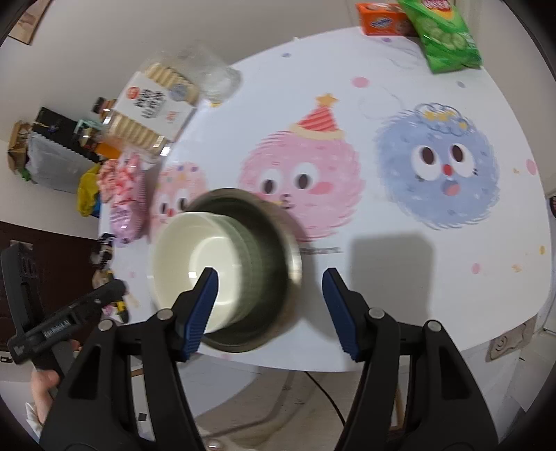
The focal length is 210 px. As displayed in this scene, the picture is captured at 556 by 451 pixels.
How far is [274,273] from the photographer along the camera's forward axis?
215 mm

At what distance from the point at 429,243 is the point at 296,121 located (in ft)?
0.76

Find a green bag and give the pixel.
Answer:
(444, 37)

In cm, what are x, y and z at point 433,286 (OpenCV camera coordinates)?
(17.8, 7.4, 17.2)

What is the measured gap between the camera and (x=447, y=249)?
0.17m

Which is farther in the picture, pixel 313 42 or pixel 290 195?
pixel 313 42

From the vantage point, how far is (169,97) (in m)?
0.33

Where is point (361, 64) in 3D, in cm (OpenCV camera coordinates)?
(14.5, -24.3, 24.8)

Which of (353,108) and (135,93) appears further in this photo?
(135,93)

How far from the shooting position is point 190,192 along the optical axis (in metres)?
0.34

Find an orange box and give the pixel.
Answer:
[382, 19]

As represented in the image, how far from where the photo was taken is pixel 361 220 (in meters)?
0.22

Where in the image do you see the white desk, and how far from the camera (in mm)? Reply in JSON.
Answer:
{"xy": [382, 295], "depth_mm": 196}

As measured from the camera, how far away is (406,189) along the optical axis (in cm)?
20.3

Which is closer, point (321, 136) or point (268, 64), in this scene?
point (321, 136)

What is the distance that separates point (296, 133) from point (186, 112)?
245mm

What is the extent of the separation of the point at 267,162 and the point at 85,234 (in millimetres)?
2109

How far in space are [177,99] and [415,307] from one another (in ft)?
1.65

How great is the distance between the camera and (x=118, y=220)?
13.15 inches

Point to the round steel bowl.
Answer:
(278, 239)

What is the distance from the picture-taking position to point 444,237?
175 millimetres

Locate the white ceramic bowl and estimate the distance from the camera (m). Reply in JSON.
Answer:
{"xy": [197, 263], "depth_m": 0.236}
